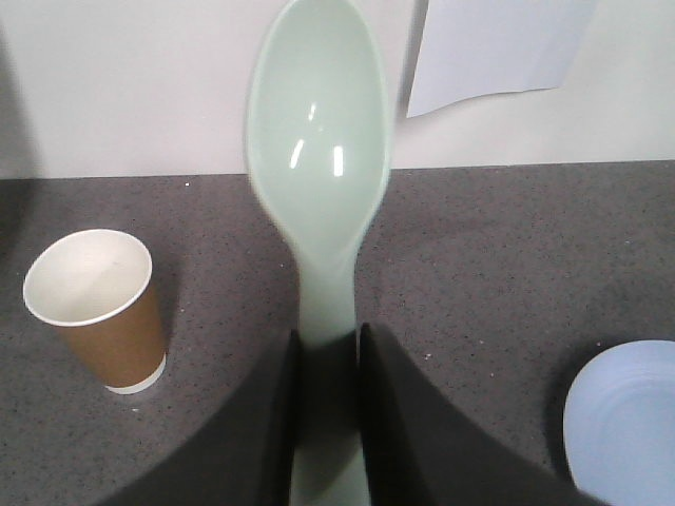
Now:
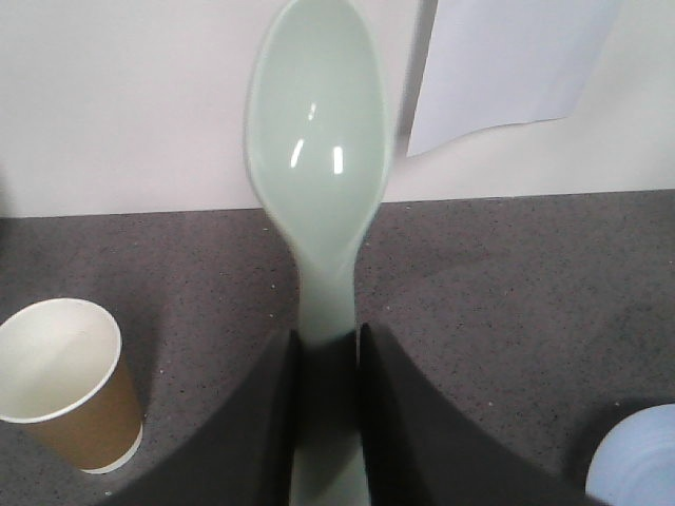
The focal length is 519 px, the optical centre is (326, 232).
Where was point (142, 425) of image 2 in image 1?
[165, 354]
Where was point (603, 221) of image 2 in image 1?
[593, 188]
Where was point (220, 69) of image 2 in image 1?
[238, 36]
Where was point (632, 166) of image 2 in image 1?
[621, 136]
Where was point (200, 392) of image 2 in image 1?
[217, 328]
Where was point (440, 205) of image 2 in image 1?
[440, 172]
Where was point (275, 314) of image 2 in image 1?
[285, 264]
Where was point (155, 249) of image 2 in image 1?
[174, 207]
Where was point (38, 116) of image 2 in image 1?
[70, 79]
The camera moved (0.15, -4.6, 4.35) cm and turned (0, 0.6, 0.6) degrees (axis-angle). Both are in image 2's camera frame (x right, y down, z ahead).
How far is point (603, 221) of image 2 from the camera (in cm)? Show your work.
Same point in image 1: (593, 188)
Lens distortion: small
Corrected for the turn = (593, 188) rotated by (0, -0.6, -0.6) degrees = (586, 185)
Shift in y = 185 - 221 = -36 px
Pixels from centre = 185 - 232 = -47 px
Depth = (focal length * move down - pixels from centre * move ahead) / shift = (519 * (-4.6) - (-47) * 4.35) / (-36) = (-2387.4 - (-204.45)) / (-36) = -2182.95 / (-36) = 60.6 cm
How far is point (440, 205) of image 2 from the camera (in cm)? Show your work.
Same point in image 1: (440, 172)
Lens distortion: small
Corrected for the turn = (440, 172) rotated by (0, -0.6, -0.6) degrees = (434, 171)
Shift in y = 171 - 205 = -34 px
Pixels from centre = 171 - 232 = -61 px
Depth = (focal length * move down - pixels from centre * move ahead) / shift = (519 * (-4.6) - (-61) * 4.35) / (-34) = (-2387.4 - (-265.35)) / (-34) = -2122.05 / (-34) = 62.4 cm
